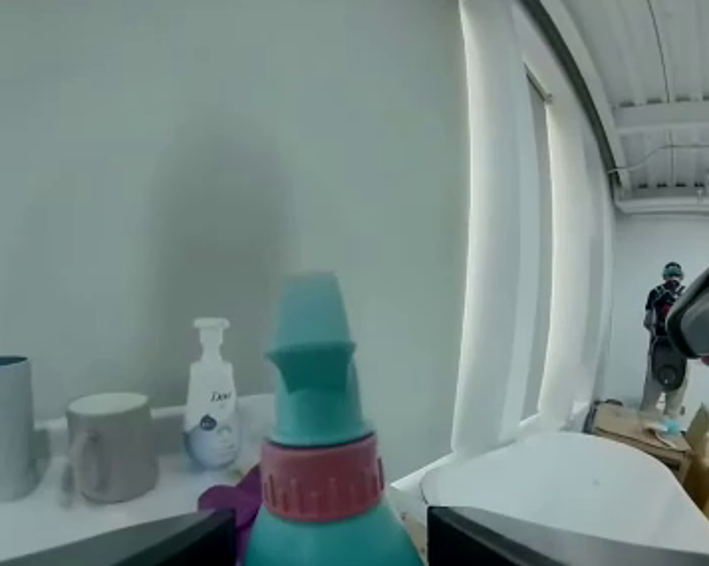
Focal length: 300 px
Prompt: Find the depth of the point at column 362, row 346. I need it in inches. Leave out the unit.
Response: 27.5

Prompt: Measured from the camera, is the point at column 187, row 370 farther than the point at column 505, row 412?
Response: no

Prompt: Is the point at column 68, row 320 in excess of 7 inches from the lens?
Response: yes

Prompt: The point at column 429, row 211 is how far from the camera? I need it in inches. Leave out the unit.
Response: 35.0

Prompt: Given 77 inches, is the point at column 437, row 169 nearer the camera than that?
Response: yes

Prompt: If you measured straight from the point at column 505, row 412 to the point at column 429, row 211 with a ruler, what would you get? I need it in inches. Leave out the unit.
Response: 27.1

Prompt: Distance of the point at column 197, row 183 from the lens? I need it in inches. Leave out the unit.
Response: 19.3

